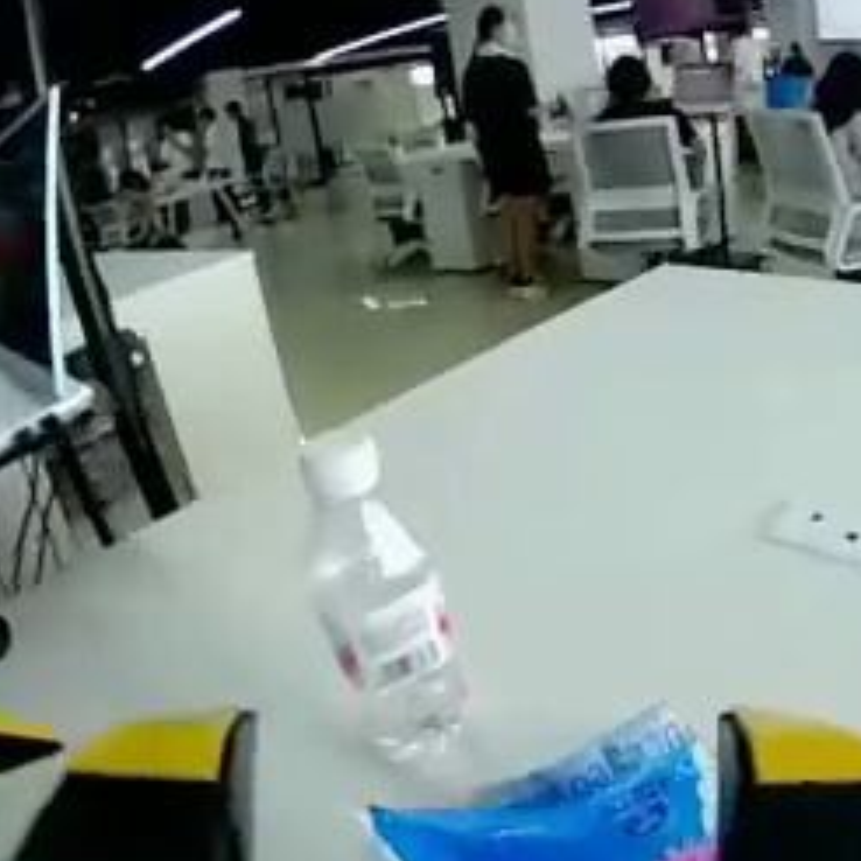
Query: Test: the bottle seen at (x=379, y=596) width greater than 3 cm? True or false?
Result: true
Query: I want to know how far the bottle seen at (x=379, y=596) is from the camera. I need it in cm.
Result: approx. 30.2 cm
